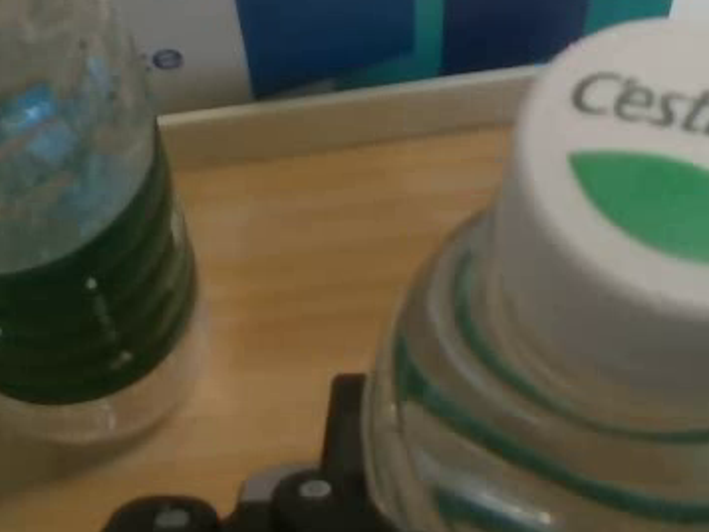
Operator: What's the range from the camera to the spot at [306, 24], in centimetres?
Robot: 31.7
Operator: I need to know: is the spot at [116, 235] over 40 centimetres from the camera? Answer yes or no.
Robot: No.
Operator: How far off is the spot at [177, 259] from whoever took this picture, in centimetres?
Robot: 27.0
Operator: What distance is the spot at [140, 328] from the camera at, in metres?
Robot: 0.265
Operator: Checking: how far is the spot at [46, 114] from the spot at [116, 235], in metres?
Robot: 0.038
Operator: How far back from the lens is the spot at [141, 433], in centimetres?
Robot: 31.2
